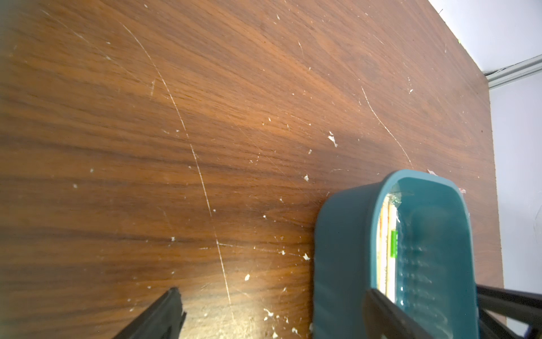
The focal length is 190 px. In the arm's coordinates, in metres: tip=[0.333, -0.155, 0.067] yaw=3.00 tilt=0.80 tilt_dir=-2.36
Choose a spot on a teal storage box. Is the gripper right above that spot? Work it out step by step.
Teal storage box: at (435, 285)
Going straight down, the gripper lands at: (235, 266)
Error right in the image ~ 0.197 m
Error up in the image ~ -0.036 m
Image right, in the arm's axes = (cos(yaw), sin(yaw)) = (cos(3.00), sin(3.00)) = (-0.990, 0.141)
Image up, in the arm's axes = (-sin(yaw), cos(yaw)) = (-0.141, -0.990)
Move = error right * image right + error up * image up = 0.197 * (-0.990, 0.141) + (-0.036) * (-0.141, -0.990) = (-0.190, 0.063) m
Target = tip + move = (0.333, -0.155) + (-0.190, 0.063) = (0.143, -0.092) m
Distance to move = sqrt((-0.190)**2 + 0.063**2) = 0.200 m
Lined up (within 0.02 m)? 0.200 >= 0.02, so no
